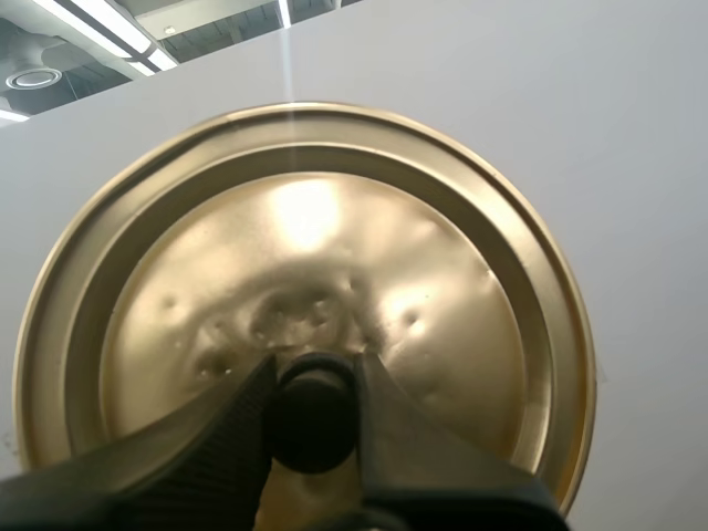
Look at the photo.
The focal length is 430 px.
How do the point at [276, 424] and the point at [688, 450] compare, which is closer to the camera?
the point at [276, 424]
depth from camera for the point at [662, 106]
about 11.6 inches
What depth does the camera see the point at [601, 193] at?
about 11.2 inches
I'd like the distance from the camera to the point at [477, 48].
about 11.7 inches
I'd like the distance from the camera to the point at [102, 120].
about 11.0 inches
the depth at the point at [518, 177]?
about 11.2 inches
